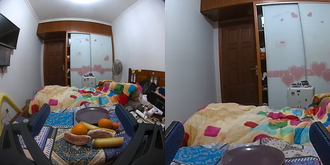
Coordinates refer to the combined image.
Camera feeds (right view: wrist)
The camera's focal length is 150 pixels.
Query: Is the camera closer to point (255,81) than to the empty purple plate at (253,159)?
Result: nope
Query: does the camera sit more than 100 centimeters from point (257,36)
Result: yep
